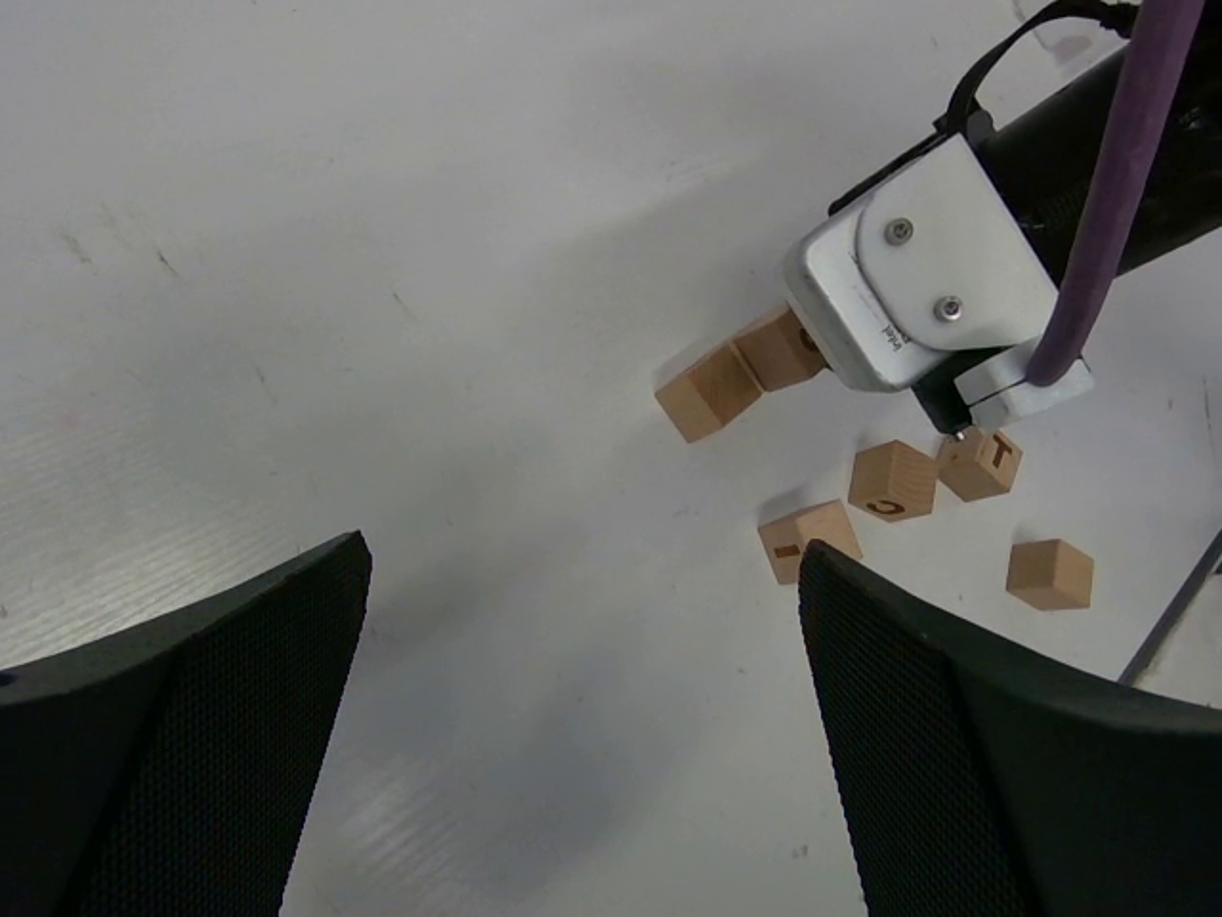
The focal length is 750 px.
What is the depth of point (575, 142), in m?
0.370
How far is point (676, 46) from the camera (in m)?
0.413
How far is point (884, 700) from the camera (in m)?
0.101
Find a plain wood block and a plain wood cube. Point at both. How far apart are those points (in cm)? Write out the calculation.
Plain wood block: pixel (1051, 577), depth: about 40.0 cm
Plain wood cube: pixel (892, 486), depth: about 36.5 cm
Difference in the image plane: about 11.2 cm
Depth difference = 40.0 - 36.5 = 3.5 cm
Total distance = sqrt(difference in the image plane^2 + depth difference^2) = sqrt(11.2^2 + 3.5^2) = 11.7 cm
